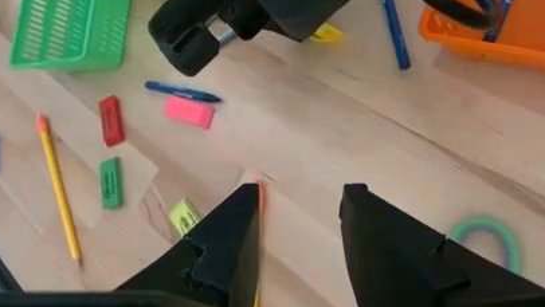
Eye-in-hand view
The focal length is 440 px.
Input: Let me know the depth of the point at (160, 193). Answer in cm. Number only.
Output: 39.5
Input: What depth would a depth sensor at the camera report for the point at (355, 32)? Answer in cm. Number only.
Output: 33.9
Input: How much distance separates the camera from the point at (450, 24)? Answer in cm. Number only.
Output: 29.2
